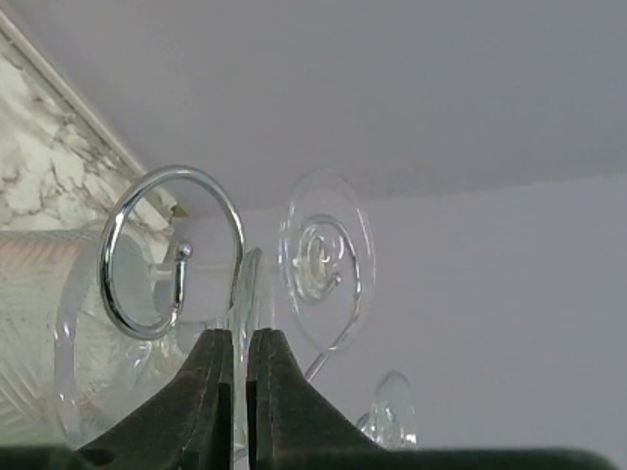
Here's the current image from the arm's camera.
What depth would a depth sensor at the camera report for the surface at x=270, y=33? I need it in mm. 487 millimetres
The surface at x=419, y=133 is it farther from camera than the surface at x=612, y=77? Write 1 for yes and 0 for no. 1
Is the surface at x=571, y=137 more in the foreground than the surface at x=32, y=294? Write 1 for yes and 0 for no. 0
